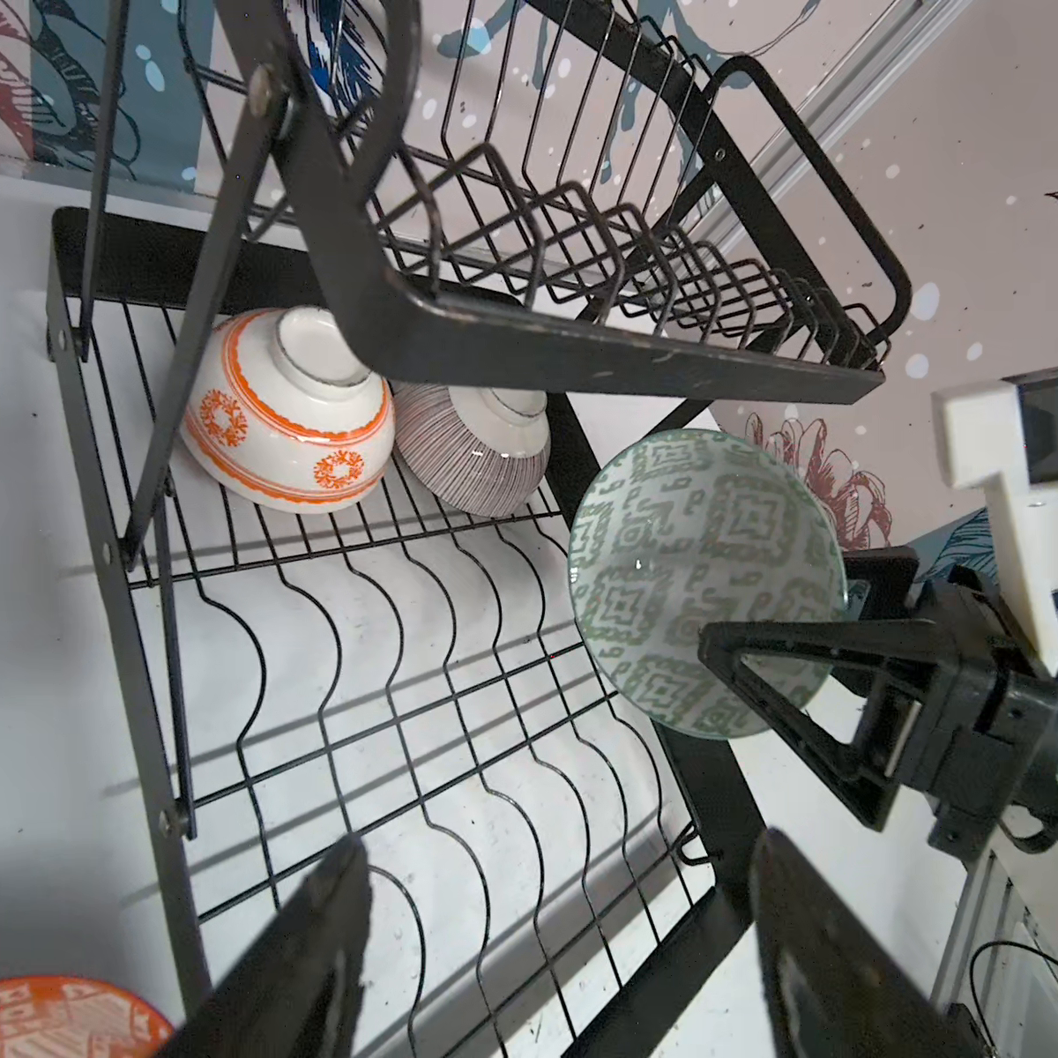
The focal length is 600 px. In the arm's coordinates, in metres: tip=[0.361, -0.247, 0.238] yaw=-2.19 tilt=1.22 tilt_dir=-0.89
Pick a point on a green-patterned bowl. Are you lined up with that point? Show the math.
Green-patterned bowl: at (705, 567)
Going straight down, the gripper lands at: (224, 957)
Error right in the image ≈ 0.119 m
Error up in the image ≈ 0.126 m
Image right, in the arm's axes = (cos(yaw), sin(yaw)) = (cos(-2.19), sin(-2.19)) = (-0.580, -0.814)
Image up, in the arm's axes = (-sin(yaw), cos(yaw)) = (0.814, -0.580)
Move = error right * image right + error up * image up = 0.119 * (-0.580, -0.814) + 0.126 * (0.814, -0.580) = (0.034, -0.170) m
Target = tip + move = (0.361, -0.247) + (0.034, -0.170) = (0.395, -0.417) m
Length of the move = sqrt(0.034^2 + (-0.170)^2) = 0.173 m
Lined up (within 0.02 m)? 0.173 >= 0.02, so no
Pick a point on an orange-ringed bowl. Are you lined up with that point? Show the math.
Orange-ringed bowl: at (286, 413)
Going straight down, the gripper lands at: (224, 957)
Error right in the image ≈ -0.050 m, ignoring height (the point only appears right of the landing spot because of the viewpoint)
Error up in the image ≈ 0.196 m
Image right, in the arm's axes = (cos(yaw), sin(yaw)) = (cos(-2.19), sin(-2.19)) = (-0.580, -0.814)
Image up, in the arm's axes = (-sin(yaw), cos(yaw)) = (0.814, -0.580)
Move = error right * image right + error up * image up = -0.050 * (-0.580, -0.814) + 0.196 * (0.814, -0.580) = (0.189, -0.073) m
Target = tip + move = (0.361, -0.247) + (0.189, -0.073) = (0.550, -0.320) m
Length of the move = sqrt(0.189^2 + (-0.073)^2) = 0.203 m
Lined up (within 0.02 m)? 0.203 >= 0.02, so no
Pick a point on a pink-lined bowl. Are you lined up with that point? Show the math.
Pink-lined bowl: at (476, 448)
Going straight down, the gripper lands at: (224, 957)
Error right in the image ≈ 0.052 m
Error up in the image ≈ 0.234 m
Image right, in the arm's axes = (cos(yaw), sin(yaw)) = (cos(-2.19), sin(-2.19)) = (-0.580, -0.814)
Image up, in the arm's axes = (-sin(yaw), cos(yaw)) = (0.814, -0.580)
Move = error right * image right + error up * image up = 0.052 * (-0.580, -0.814) + 0.234 * (0.814, -0.580) = (0.160, -0.178) m
Target = tip + move = (0.361, -0.247) + (0.160, -0.178) = (0.521, -0.425) m
Length of the move = sqrt(0.160^2 + (-0.178)^2) = 0.239 m
Lined up (within 0.02 m)? 0.239 >= 0.02, so no
